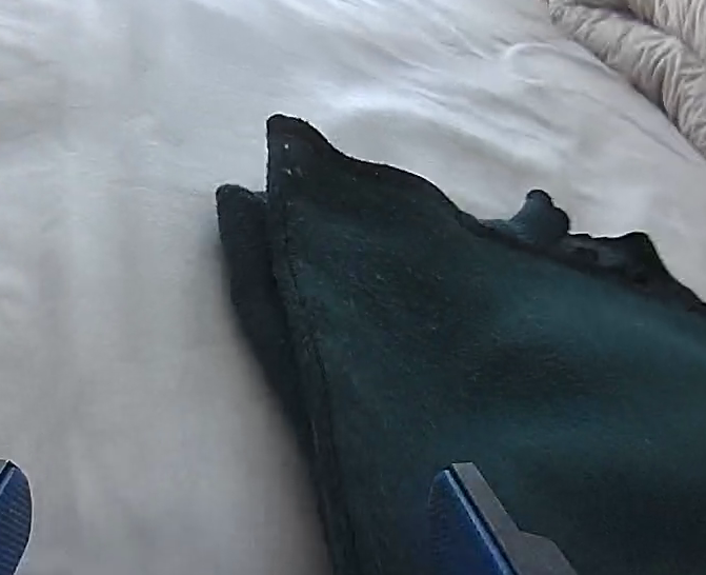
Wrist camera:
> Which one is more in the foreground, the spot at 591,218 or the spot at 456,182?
the spot at 456,182
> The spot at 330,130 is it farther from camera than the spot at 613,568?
yes
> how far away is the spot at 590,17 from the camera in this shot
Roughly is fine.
about 132 centimeters
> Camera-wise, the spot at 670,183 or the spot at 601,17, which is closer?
the spot at 670,183
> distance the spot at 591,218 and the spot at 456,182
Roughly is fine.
about 12 centimeters
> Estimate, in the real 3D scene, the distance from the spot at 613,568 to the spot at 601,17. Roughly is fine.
about 140 centimeters
